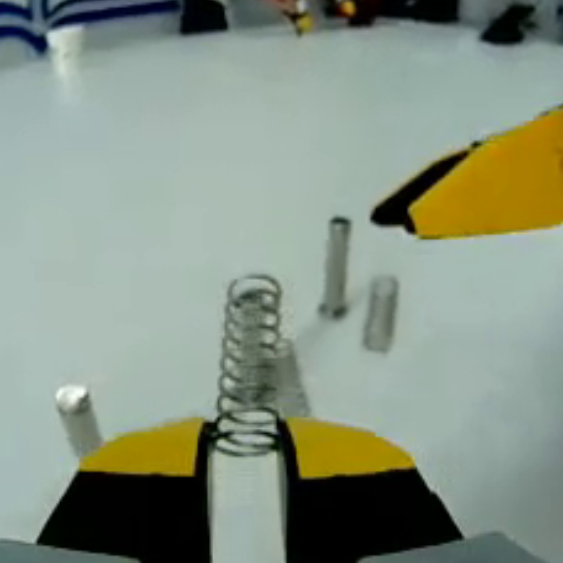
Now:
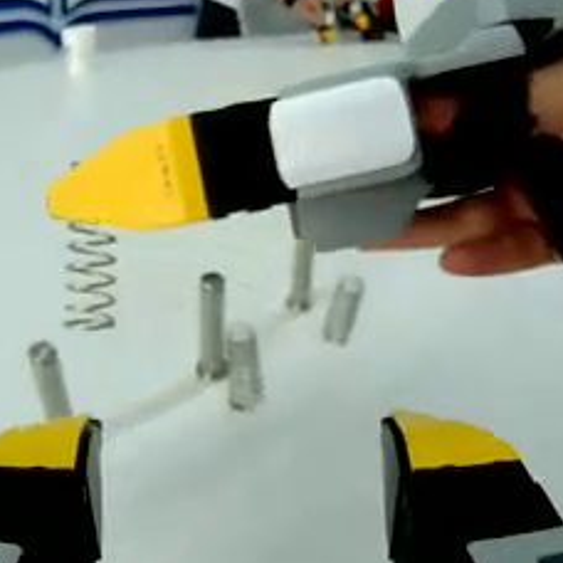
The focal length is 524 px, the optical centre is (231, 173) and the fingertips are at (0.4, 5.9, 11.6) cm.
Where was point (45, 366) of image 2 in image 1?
[78, 415]
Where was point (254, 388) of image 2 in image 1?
[300, 404]
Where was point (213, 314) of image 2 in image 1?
[240, 328]
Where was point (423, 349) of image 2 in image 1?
[467, 351]
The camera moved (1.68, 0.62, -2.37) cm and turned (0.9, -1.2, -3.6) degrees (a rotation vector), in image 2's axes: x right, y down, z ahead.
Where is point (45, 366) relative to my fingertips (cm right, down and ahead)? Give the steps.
In image 1: (78, 415)
Lens distortion: large, but it has little effect on this depth
Corrected for the turn = (78, 415) rotated by (-0.9, 1.2, 3.6) degrees = (74, 414)
Disparity in y = 414 - 366 = 48 px
Pixels from centre = 414 - 173 = 241 px
Depth = (focal length * move down - pixels from centre * move ahead) / disparity = (524 * 0.62 - 241 * (-2.37)) / 48 = (324.88 - (-571.17)) / 48 = 896.05 / 48 = 18.7 cm
Right of the camera ~ -7.3 cm
Down from the camera ~ 7.6 cm
From the fingertips = (right, down, depth) - fingertips = (-7.3, 7.6, 18.7) - (0.4, 5.9, 11.6) = (-7.7, 1.7, 7.1) cm
Between the fingers? no
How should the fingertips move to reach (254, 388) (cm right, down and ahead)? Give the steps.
In image 1: (300, 404)
Lens distortion: large, but it has little effect on this depth
Corrected for the turn = (300, 404) rotated by (-0.9, 1.2, 3.6) degrees = (297, 419)
Disparity in x = 297 - 254 = 43 px
Pixels from centre = 297 - 231 = 66 px
Depth = (focal length * move right - pixels from centre * move ahead) / disparity = (524 * 1.68 - 66 * (-2.37)) / 43 = (880.32 - (-156.42)) / 43 = 1036.74 / 43 = 24.1 cm
Right of the camera ~ 1.2 cm
Down from the camera ~ 10.6 cm
From the fingertips = (right, down, depth) - fingertips = (1.2, 10.6, 24.1) - (0.4, 5.9, 11.6) = (0.8, 4.7, 12.5) cm
Between the fingers? no
